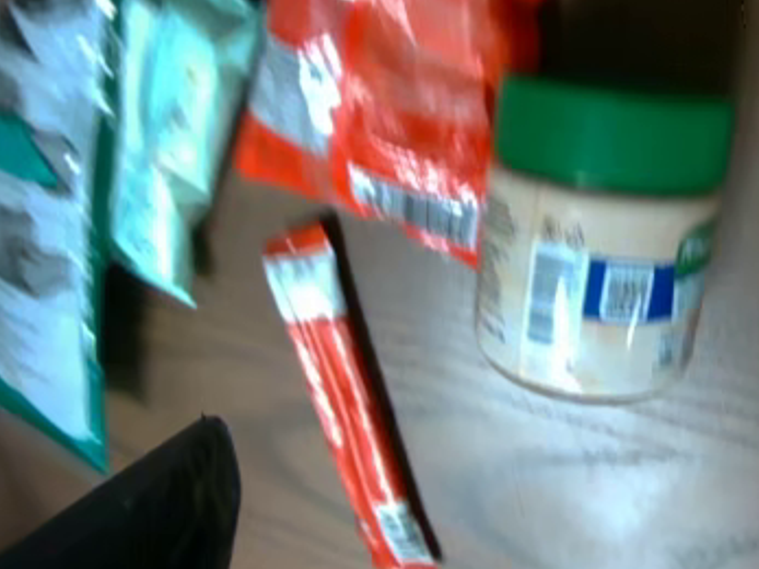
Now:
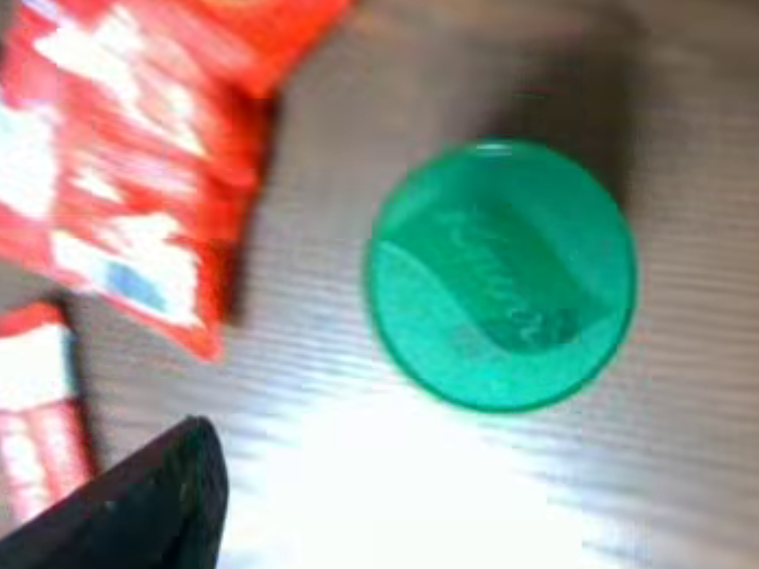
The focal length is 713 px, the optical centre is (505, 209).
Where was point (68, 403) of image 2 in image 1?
[341, 319]
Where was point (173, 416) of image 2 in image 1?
[441, 331]
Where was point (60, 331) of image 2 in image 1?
[329, 252]
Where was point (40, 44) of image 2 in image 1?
out of view
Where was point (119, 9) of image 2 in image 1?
out of view
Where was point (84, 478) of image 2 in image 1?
[363, 384]
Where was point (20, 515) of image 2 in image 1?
[307, 410]
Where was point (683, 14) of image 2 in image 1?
out of view
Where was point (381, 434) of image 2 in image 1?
hidden
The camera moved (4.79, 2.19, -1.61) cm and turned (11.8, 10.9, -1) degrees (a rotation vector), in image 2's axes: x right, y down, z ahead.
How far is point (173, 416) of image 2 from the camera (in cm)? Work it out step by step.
Same point in image 1: (441, 331)
Lens distortion: small
Corrected for the turn = (441, 331) rotated by (-11.8, -10.9, 1) degrees = (288, 496)
Shift in x = 288 - 173 = 115 px
Pixels from centre = 288 - 505 = -217 px
Depth = (focal length * move right - pixels from centre * move ahead) / shift = (713 * 4.79 - (-217) * (-1.61)) / 115 = (3415.27 - 349.37) / 115 = 3065.9 / 115 = 26.7 cm
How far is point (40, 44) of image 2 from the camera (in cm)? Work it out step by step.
Same point in image 1: out of view, so can't triangulate
Estimated depth: about 21.9 cm
